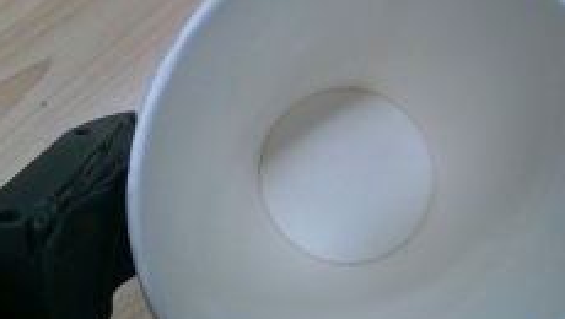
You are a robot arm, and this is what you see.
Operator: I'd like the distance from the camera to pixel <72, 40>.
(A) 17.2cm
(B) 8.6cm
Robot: A
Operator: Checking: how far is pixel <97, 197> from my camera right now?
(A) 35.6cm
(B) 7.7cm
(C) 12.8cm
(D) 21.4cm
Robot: B
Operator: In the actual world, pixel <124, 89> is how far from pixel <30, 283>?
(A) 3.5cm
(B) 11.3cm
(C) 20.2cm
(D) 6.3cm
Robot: B
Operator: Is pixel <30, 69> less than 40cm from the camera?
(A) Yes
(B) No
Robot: A
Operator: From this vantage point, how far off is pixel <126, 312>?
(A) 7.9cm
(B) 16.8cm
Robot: B
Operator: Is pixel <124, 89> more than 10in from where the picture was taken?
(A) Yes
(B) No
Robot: B
